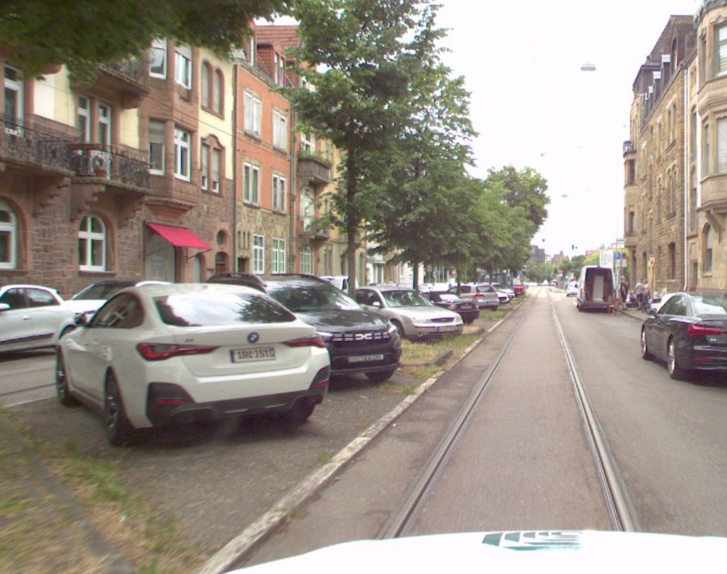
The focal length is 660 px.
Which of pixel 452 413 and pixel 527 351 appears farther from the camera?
pixel 527 351

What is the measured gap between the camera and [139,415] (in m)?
6.37

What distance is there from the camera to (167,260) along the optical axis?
3056 cm

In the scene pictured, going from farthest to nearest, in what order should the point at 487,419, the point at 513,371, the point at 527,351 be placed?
1. the point at 527,351
2. the point at 513,371
3. the point at 487,419

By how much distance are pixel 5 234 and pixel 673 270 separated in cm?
2852

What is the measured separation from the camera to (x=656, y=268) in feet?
120

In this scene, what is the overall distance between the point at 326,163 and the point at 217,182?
1171cm

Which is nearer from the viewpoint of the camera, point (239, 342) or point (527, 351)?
point (239, 342)

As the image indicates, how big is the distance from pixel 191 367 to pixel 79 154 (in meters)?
20.5

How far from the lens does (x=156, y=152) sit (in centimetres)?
3108

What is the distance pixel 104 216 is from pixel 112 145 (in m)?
2.55

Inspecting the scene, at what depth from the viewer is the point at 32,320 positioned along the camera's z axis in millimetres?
15754

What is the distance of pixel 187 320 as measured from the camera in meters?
6.32

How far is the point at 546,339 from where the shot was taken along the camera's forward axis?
17513 mm

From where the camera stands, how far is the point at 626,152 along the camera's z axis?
4652 centimetres

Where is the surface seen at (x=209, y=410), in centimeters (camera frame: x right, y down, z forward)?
(-123, 105, 626)

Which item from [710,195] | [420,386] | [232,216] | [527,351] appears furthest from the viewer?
[232,216]

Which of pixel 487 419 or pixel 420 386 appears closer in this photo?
pixel 487 419

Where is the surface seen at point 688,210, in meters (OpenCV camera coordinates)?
(15.39, -3.58, 28.87)

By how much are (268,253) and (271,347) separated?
32.4 meters

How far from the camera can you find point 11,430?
685 cm

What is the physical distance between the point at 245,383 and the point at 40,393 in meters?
5.39

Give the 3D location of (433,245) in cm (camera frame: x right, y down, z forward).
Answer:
(224, -123, 2016)
